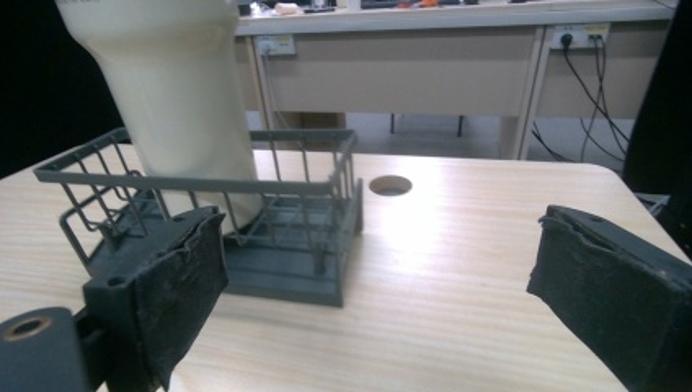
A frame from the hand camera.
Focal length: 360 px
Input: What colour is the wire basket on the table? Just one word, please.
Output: Grey
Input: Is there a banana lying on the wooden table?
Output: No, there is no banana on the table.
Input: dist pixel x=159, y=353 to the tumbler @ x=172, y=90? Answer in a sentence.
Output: Measured point to point, pixel x=159, y=353 and the tumbler @ x=172, y=90 are 187 millimeters apart.
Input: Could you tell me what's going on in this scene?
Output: A pale, cream-coloured container stands in a wire basket on a light wooden table, with the two dark jaws of a gripper in the foreground. The tabletop has a round hole in it. Behind it is another desk with power sockets and dangling cables.
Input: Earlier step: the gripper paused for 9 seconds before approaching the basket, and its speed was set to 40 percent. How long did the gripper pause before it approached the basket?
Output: The gripper paused for 9 seconds.
